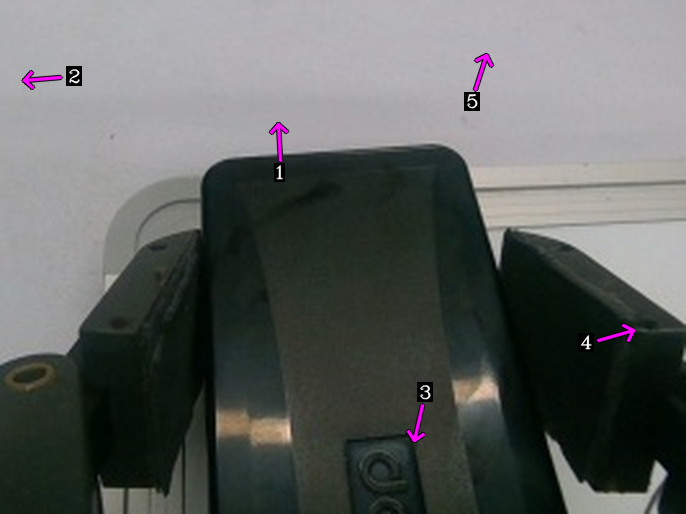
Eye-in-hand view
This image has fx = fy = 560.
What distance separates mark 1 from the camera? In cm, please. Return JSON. {"value_cm": 15.8}
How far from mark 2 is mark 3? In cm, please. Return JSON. {"value_cm": 15.0}
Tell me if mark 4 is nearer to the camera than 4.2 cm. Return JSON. {"value": false}
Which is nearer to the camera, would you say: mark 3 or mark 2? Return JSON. {"value": "mark 3"}
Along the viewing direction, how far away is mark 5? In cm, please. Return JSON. {"value_cm": 18.1}
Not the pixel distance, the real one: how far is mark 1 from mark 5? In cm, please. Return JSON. {"value_cm": 7.3}
